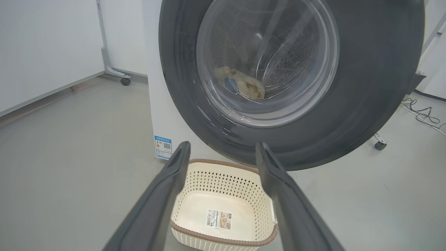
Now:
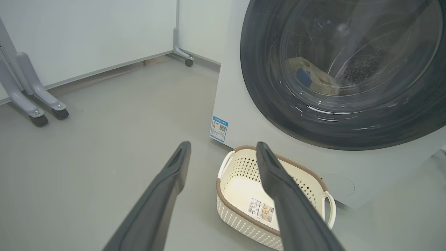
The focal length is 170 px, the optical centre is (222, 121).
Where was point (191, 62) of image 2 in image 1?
[128, 80]
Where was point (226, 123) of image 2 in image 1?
[169, 140]
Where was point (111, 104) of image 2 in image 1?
[33, 143]
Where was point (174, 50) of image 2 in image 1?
[106, 70]
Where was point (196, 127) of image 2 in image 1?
[141, 150]
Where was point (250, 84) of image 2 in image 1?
[181, 99]
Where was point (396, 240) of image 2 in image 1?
[340, 210]
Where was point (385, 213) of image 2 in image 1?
[328, 189]
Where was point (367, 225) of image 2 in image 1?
[315, 204]
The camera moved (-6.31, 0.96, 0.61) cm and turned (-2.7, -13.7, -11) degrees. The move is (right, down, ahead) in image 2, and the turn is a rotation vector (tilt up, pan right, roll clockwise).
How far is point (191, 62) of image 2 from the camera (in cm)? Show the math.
Same point in image 1: (128, 80)
Lens distortion: small
Without the rotation = (128, 80) rotated by (2.7, 13.7, 11) degrees = (184, 63)
Disparity in x = 184 - 191 = -7 px, too small to triangulate
Depth by eye ≈ 134.9 cm
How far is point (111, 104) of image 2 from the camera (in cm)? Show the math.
Same point in image 1: (33, 143)
Lens distortion: too large to triangulate
Depth by eye ≈ 85.5 cm
